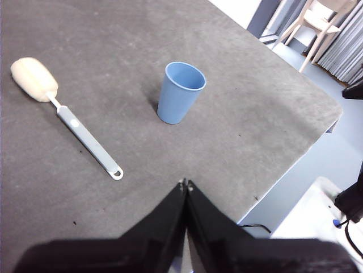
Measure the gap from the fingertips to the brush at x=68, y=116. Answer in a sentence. The gap from the gripper tips to the brush at x=68, y=116 is around 37.3 centimeters.
